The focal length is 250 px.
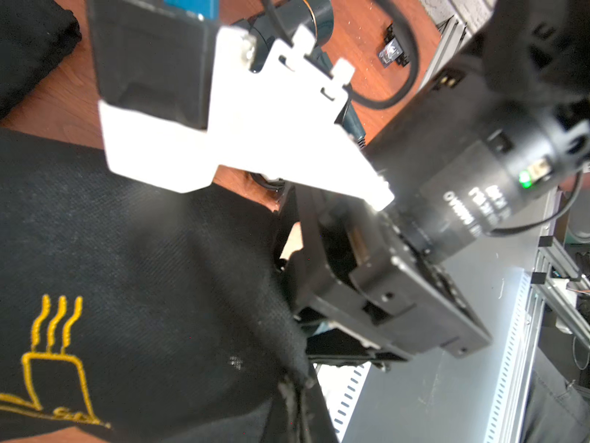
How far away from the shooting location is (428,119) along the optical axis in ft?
0.310

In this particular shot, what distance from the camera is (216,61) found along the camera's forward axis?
0.066 m

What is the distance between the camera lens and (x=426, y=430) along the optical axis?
0.412 m

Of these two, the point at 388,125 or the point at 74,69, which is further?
the point at 74,69

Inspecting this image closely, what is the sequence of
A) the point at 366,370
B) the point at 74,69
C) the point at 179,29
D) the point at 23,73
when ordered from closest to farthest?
the point at 179,29 < the point at 23,73 < the point at 74,69 < the point at 366,370

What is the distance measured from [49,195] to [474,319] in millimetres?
174

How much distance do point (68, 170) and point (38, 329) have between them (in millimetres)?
62

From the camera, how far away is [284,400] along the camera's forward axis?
7.2 cm

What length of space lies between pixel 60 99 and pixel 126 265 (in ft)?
0.836

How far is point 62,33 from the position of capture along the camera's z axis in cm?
24.5

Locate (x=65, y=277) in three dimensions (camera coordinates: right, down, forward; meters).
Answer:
(-0.094, 0.021, 0.103)

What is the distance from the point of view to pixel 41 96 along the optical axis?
24.7 cm

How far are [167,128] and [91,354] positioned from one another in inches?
3.66

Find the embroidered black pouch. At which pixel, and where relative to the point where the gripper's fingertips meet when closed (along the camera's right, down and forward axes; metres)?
(104, 268), offset (-0.081, -0.035, 0.011)

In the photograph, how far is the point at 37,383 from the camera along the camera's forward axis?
0.104m

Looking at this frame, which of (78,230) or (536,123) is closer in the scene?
(536,123)

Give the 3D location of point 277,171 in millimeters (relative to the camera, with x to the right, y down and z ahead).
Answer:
(-6, -14, 79)

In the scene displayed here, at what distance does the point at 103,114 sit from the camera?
7.0 cm
